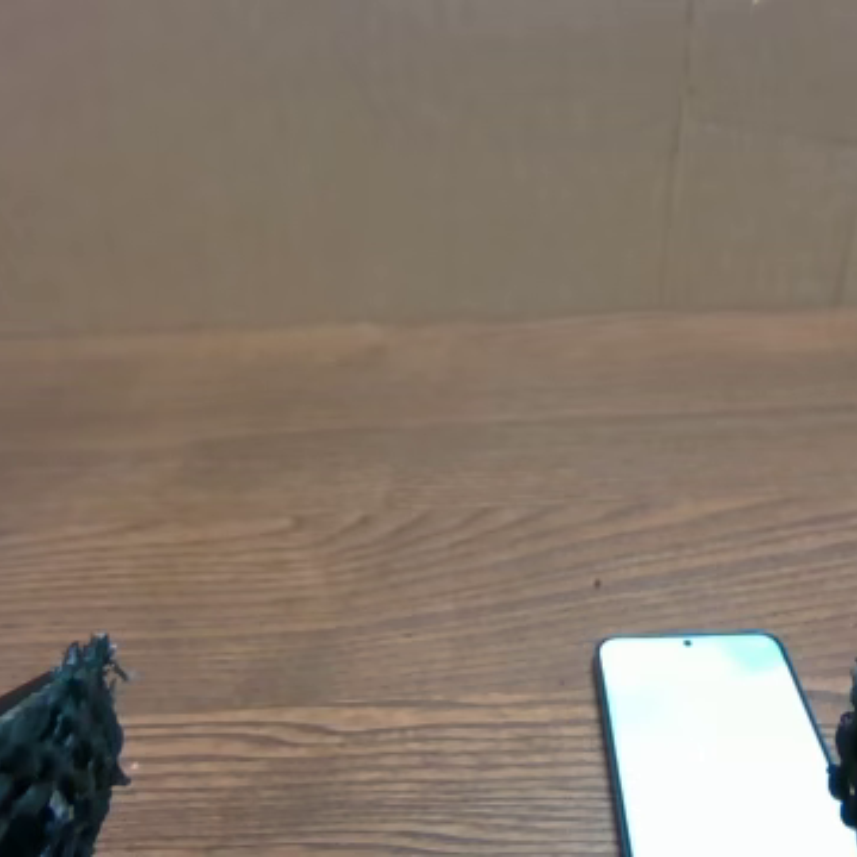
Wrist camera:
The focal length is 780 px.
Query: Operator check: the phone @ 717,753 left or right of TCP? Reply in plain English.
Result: Compared with the jaws, the phone @ 717,753 is off to the right.
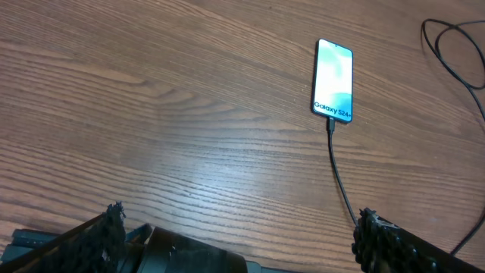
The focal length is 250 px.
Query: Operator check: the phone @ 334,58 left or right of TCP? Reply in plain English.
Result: Compared with the jaws, the phone @ 334,58 is off to the right.
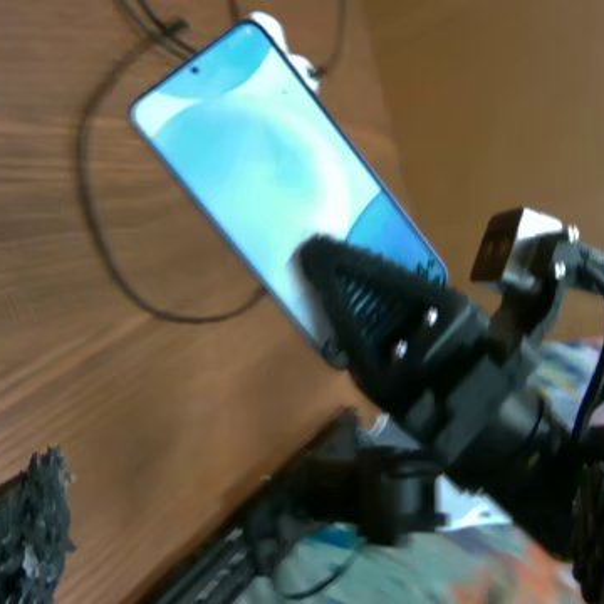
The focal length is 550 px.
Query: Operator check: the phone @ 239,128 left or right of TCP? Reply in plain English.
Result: Compared with the jaws, the phone @ 239,128 is off to the left.
